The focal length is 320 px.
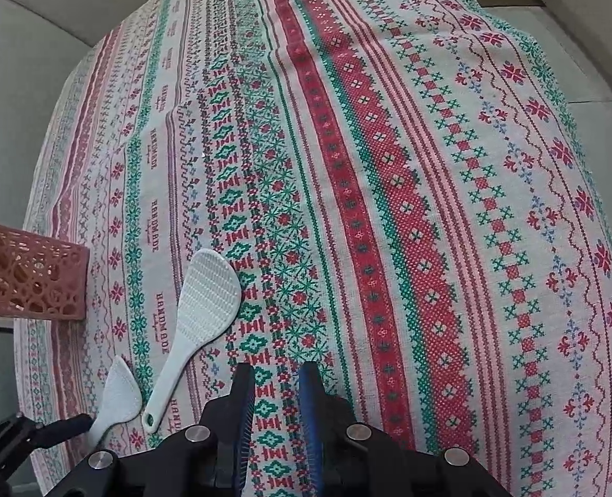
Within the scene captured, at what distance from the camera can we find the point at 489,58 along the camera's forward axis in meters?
0.150

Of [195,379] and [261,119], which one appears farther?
[261,119]

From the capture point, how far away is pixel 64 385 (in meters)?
0.229

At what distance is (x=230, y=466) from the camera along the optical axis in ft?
0.205

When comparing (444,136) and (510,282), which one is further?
(444,136)

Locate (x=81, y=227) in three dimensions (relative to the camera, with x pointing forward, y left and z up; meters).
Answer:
(0.263, 0.220, 0.028)

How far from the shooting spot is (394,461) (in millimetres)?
59

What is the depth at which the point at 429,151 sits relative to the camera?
15.7 cm

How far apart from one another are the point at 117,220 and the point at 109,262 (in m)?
0.037

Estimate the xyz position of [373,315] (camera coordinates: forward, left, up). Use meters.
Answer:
(0.150, -0.033, -0.032)

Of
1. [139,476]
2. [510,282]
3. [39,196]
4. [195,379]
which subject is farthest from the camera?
[39,196]

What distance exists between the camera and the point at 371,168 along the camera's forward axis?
0.168 m

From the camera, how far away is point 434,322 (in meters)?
0.139

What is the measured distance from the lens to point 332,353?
15.1cm

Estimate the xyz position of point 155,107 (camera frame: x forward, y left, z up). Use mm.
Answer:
(268, 141, 143)

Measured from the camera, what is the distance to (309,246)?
0.557 ft

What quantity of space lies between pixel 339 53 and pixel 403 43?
4.5 cm

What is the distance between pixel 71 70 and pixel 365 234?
1037 mm

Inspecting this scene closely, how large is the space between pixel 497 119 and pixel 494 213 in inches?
2.24

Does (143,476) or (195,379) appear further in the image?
(195,379)

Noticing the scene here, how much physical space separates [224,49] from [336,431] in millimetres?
304

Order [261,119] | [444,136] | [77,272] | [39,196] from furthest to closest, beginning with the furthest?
[39,196] → [77,272] → [261,119] → [444,136]

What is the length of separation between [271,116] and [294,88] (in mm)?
26
